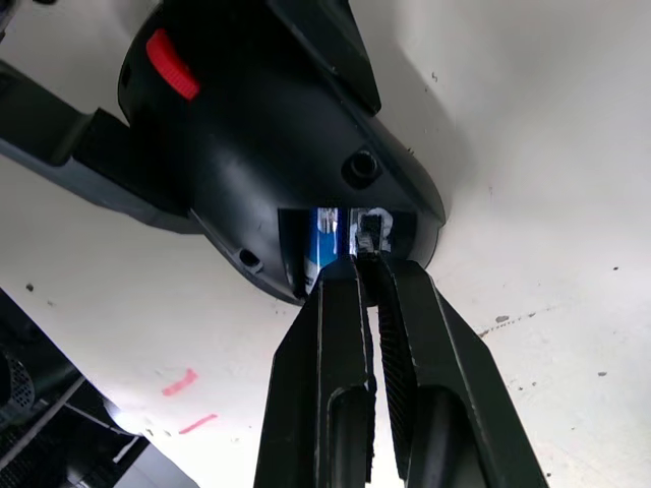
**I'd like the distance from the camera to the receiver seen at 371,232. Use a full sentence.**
Seen from the camera, the receiver seen at 371,232 lies at a depth of 109 millimeters.

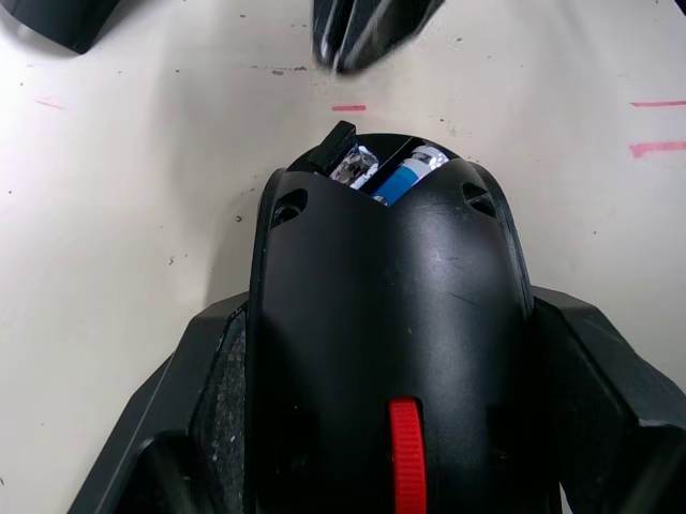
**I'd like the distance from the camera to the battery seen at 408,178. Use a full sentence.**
Seen from the camera, the battery seen at 408,178 lies at a depth of 96 millimeters.

